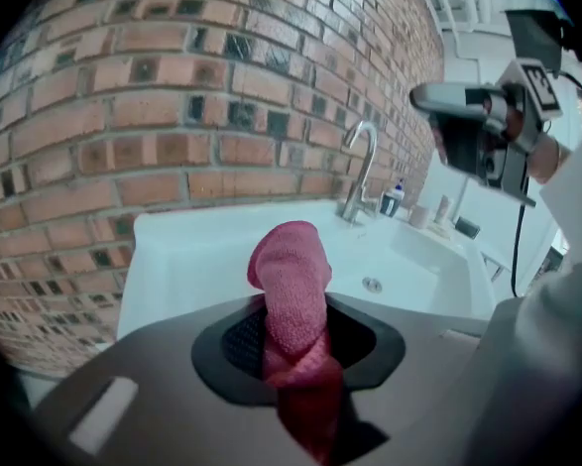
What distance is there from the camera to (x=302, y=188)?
37.1cm

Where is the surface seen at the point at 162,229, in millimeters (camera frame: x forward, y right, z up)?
(210, -221, 3)

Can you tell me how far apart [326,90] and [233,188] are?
311 millimetres

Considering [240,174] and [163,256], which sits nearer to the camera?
[163,256]

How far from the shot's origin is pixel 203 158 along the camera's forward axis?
216mm

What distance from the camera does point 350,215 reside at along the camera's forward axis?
0.429 meters

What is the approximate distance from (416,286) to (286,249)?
1.785ft

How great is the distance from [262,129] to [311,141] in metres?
0.126

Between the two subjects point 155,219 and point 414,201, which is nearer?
point 155,219

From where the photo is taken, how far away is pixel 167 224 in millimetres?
215

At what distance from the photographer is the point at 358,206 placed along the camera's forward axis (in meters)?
0.403

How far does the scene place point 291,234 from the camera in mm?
101

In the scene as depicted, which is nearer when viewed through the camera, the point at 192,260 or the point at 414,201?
the point at 192,260

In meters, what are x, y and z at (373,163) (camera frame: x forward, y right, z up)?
(0.489, 0.312, 0.261)

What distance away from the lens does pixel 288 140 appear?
28.1 centimetres

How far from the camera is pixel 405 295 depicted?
1.204 ft

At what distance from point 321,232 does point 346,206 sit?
0.421 feet
